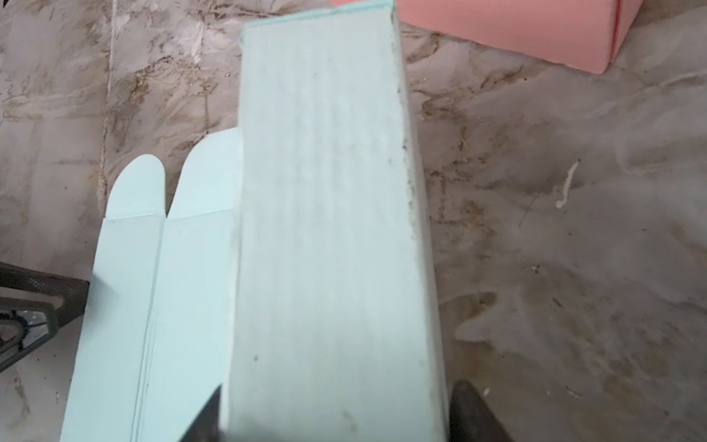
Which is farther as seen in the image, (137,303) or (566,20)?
(137,303)

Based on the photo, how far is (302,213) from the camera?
0.088m

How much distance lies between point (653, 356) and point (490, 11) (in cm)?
12.8

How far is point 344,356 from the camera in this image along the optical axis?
0.265 ft

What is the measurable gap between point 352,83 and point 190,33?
0.256 meters

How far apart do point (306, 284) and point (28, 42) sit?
497mm

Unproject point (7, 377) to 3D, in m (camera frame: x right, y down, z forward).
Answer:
(-0.222, 0.092, 0.292)

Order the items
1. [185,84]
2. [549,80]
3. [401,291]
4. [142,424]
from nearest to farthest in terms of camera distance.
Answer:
[401,291]
[549,80]
[142,424]
[185,84]

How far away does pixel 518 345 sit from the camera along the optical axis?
16.5 centimetres

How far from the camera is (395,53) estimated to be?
0.312ft

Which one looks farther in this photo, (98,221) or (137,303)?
(98,221)

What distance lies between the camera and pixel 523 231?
0.565 ft

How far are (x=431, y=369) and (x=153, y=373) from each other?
0.182m

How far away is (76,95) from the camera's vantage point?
347 millimetres

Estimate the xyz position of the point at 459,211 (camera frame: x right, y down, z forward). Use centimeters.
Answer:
(4.4, -0.5, 18.5)

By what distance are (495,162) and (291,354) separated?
0.131 m

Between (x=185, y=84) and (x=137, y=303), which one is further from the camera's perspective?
(x=185, y=84)

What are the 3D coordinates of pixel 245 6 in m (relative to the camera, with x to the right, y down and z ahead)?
(-0.073, -0.136, 0.280)

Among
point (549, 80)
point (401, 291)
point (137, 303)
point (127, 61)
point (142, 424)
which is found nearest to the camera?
point (401, 291)

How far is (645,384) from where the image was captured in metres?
0.147

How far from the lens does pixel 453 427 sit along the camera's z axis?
0.091m

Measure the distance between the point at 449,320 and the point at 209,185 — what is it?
144mm

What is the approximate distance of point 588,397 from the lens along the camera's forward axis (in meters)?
0.153
